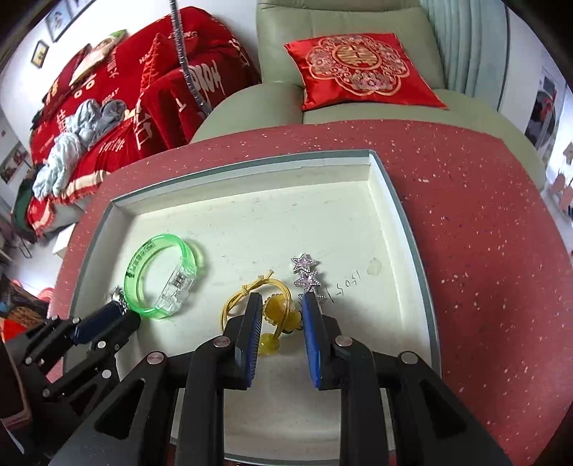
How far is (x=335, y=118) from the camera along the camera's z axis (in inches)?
17.43

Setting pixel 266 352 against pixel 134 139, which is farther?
pixel 134 139

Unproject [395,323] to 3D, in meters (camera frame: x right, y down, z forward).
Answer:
(0.075, 0.051, 0.123)

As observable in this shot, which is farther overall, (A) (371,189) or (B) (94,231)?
(B) (94,231)

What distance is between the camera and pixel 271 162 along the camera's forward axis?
0.179m

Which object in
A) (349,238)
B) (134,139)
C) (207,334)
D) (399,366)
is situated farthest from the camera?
(134,139)

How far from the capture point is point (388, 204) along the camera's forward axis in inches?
5.76

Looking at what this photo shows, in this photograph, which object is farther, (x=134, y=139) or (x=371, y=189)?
(x=134, y=139)

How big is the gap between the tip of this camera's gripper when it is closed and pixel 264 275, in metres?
0.034

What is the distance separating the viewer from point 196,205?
0.210 meters

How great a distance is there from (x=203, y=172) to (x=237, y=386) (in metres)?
0.177

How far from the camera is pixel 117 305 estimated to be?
14.8 centimetres

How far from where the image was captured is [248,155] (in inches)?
9.80

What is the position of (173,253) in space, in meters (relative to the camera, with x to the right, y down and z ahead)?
(-0.097, 0.008, 0.184)

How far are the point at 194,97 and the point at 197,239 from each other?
55.9 cm

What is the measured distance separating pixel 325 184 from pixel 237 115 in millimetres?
374

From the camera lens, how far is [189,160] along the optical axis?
27.1cm

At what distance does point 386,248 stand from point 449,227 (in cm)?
7.2

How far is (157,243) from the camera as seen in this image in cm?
18.3

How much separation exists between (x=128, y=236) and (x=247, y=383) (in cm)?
23.0

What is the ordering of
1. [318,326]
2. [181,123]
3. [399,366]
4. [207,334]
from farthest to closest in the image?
[181,123], [207,334], [318,326], [399,366]

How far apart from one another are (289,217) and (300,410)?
0.145 meters

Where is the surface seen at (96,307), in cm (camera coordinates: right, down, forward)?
(-19.3, 6.6, 16.5)

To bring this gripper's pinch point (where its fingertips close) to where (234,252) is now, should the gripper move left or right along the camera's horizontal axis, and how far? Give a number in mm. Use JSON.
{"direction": "left", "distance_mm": 37}

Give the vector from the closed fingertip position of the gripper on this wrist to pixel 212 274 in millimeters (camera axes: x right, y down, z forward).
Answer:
(-54, -13, 36)

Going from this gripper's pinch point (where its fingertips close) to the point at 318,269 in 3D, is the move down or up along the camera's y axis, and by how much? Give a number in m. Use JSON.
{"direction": "up", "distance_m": 0.019}

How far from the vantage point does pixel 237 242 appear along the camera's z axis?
17.7 centimetres
